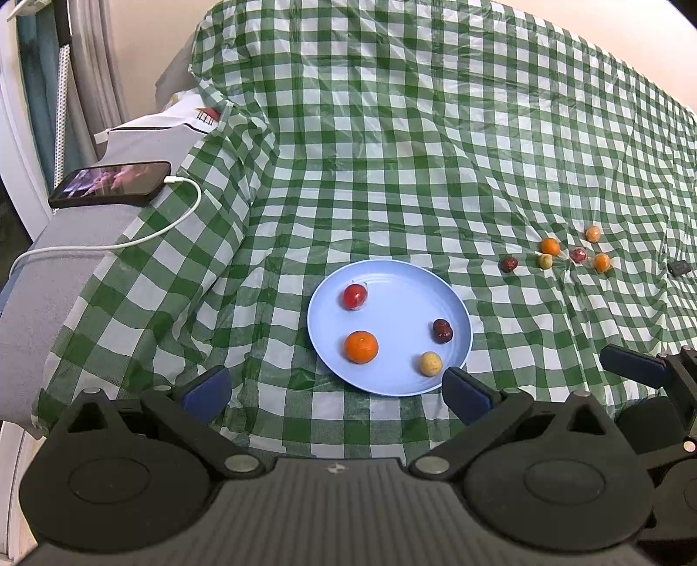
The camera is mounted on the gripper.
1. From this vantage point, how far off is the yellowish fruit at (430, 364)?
The yellowish fruit at (430, 364) sits about 34.1 centimetres away.
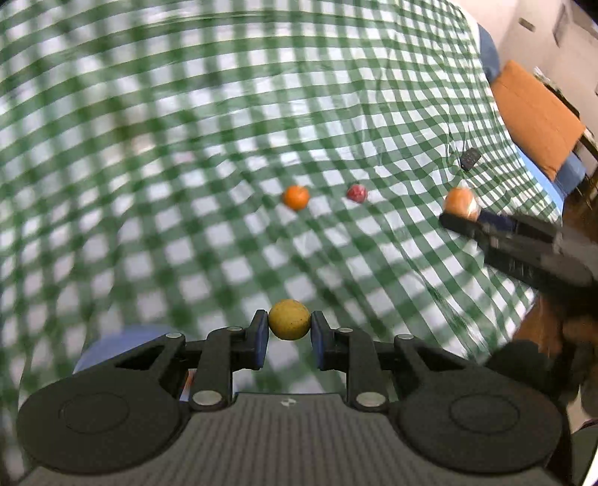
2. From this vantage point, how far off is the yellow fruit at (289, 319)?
The yellow fruit at (289, 319) sits about 13.3 centimetres away.
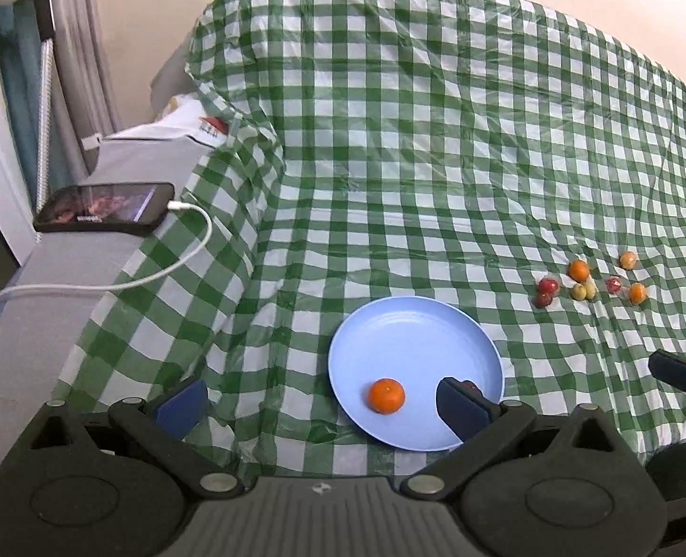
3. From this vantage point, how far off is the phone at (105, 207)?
The phone at (105, 207) sits about 29.7 centimetres away.
